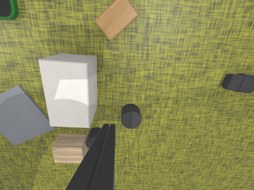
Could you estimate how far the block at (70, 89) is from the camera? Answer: The depth is 117 millimetres.
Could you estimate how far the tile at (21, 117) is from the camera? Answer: The depth is 178 millimetres.
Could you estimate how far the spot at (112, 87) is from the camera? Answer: The depth is 169 millimetres.
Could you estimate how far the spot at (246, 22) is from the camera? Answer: The depth is 144 millimetres.
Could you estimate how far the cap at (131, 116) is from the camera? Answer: The depth is 163 millimetres.
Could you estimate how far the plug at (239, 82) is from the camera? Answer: The depth is 159 millimetres.
